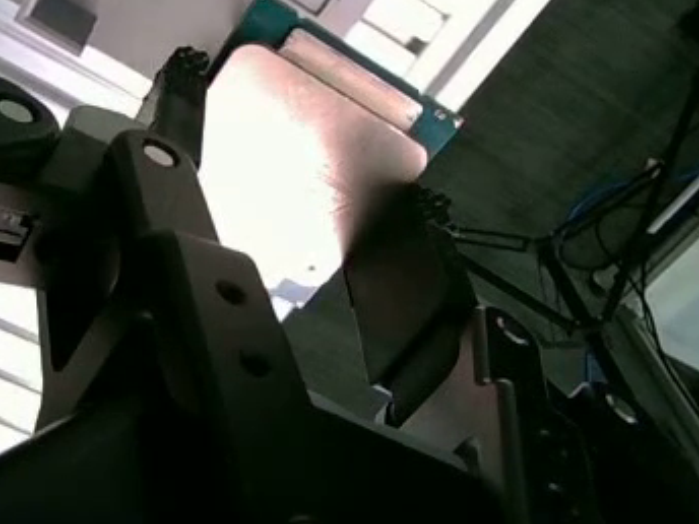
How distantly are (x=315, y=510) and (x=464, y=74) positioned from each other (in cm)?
37.7

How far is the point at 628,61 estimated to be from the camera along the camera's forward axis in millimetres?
1349

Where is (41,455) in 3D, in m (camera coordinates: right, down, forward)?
(-0.026, 0.017, 0.067)

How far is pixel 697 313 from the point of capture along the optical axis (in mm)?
1514

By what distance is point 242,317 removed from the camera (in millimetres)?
83

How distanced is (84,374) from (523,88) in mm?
1332

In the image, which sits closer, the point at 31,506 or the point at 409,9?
the point at 31,506

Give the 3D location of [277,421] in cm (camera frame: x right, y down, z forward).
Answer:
(-0.7, 1.4, 7.4)

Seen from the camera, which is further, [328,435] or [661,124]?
[661,124]

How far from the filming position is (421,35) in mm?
407

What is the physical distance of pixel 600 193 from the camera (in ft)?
4.735

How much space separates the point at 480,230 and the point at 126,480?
4.472 feet

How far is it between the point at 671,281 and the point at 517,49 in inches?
19.18

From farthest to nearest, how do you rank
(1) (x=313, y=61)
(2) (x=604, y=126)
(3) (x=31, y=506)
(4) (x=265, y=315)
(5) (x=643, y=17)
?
(2) (x=604, y=126) → (5) (x=643, y=17) → (1) (x=313, y=61) → (4) (x=265, y=315) → (3) (x=31, y=506)

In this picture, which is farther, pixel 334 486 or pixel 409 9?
pixel 409 9

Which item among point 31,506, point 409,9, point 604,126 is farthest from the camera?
point 604,126

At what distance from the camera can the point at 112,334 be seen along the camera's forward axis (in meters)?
0.090

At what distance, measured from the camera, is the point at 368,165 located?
0.148 meters

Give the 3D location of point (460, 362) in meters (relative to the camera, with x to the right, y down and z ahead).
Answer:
(0.015, 0.014, 0.119)

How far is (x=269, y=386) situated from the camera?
77 mm

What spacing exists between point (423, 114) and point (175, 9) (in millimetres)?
266

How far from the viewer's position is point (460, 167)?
56.40 inches
